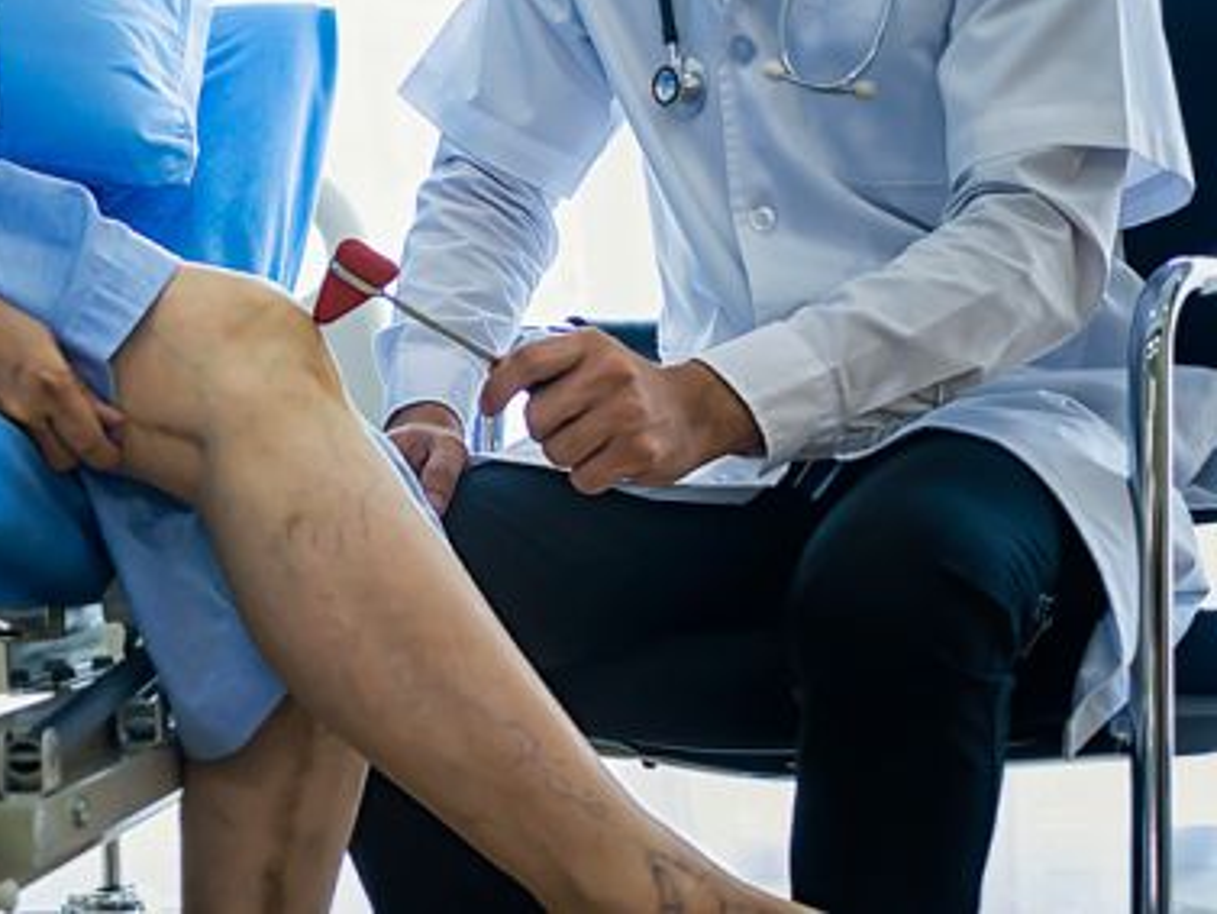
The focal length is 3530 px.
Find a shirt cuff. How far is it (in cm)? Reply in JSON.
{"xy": [779, 385], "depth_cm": 275.9}
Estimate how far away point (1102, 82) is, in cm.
279.1
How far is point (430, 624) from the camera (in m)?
2.311
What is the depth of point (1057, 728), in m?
2.717
